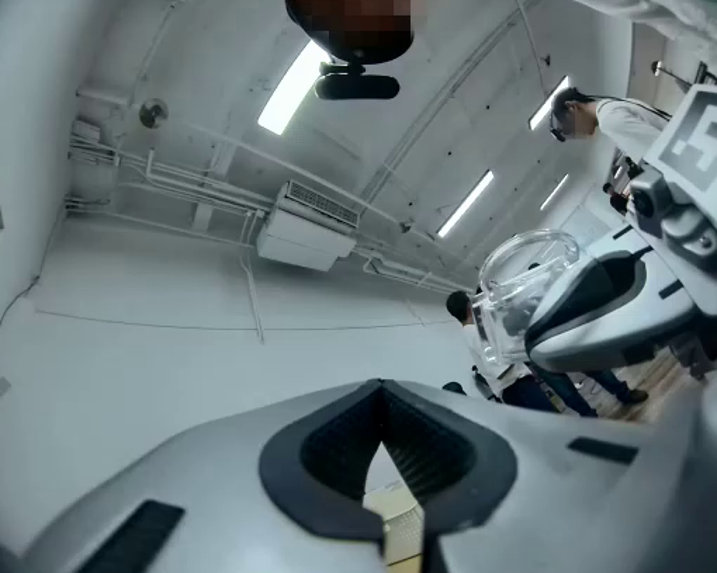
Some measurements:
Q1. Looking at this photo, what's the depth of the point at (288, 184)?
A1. 165.3 cm

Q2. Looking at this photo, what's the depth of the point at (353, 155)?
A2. 208.5 cm

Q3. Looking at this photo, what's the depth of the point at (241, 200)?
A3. 167.7 cm

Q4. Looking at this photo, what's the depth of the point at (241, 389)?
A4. 119.3 cm

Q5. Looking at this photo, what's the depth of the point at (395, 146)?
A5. 216.5 cm

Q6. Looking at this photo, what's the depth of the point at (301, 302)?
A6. 208.1 cm

